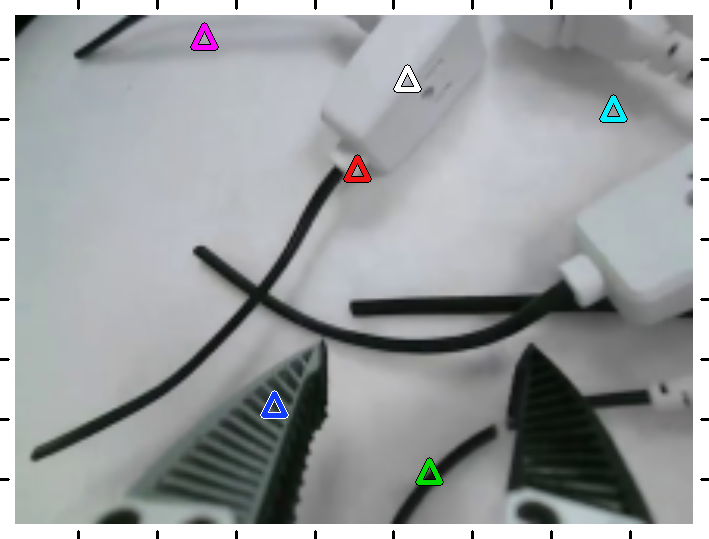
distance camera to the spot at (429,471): 0.129 metres
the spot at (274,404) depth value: 0.105 metres
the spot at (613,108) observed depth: 0.128 metres
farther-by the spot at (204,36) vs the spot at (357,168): 0.036 metres
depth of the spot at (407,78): 0.131 metres
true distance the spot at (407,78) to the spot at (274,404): 0.091 metres
